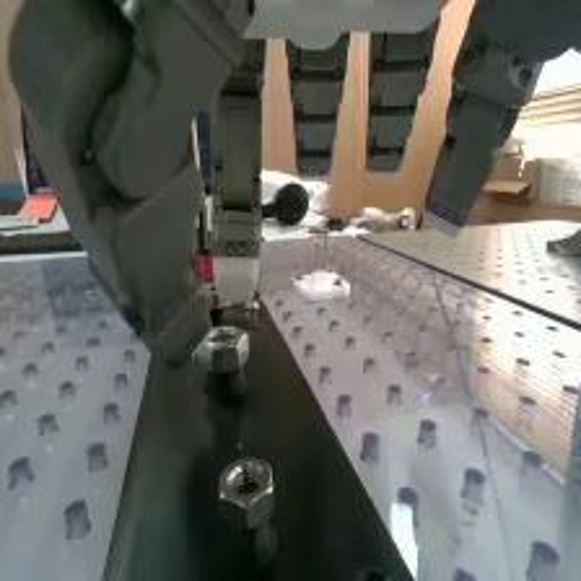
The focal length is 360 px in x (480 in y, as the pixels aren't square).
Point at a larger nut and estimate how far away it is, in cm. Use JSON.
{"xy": [247, 486], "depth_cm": 8.6}
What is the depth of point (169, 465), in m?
0.112
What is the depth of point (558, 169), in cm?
234.0
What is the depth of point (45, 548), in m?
0.097
